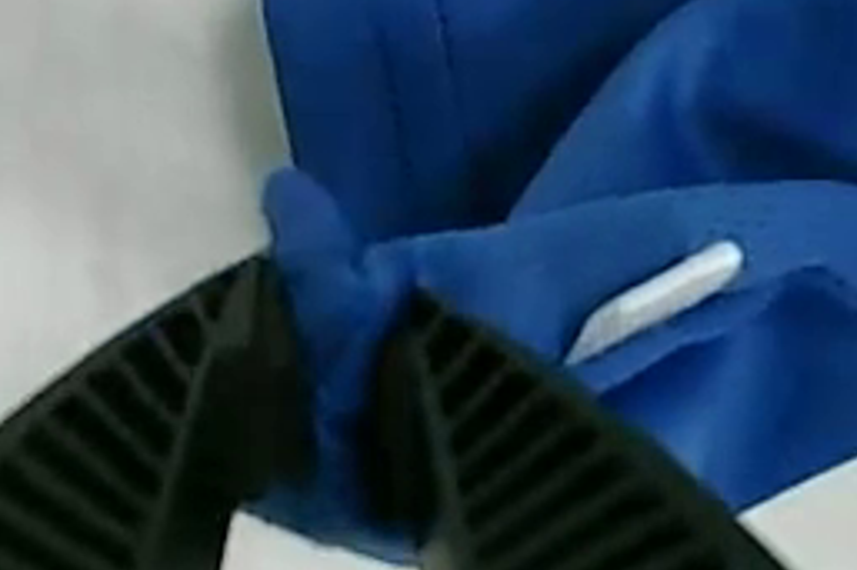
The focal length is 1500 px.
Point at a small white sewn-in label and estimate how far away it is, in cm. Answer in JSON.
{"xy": [705, 275], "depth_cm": 14.6}
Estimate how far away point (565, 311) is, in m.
0.146
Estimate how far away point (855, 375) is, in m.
0.165
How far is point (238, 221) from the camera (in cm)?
18.8
